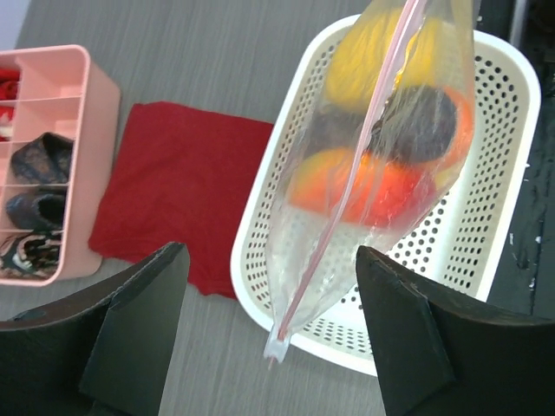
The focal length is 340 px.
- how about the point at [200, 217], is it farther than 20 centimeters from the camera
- Yes
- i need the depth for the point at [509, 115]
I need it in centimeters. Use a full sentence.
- The distance from the camera to the point at [509, 115] is 35.4 centimeters.
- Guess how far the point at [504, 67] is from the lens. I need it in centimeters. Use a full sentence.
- The distance between the lens and the point at [504, 67] is 34.1 centimeters.
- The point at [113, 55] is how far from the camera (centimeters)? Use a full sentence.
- The range from the camera to the point at [113, 55] is 52.4 centimeters.
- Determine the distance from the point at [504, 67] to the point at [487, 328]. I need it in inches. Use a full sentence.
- The straight-line distance between the point at [504, 67] and the point at [487, 328] is 15.0 inches.
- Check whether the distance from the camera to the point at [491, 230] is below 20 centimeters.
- No
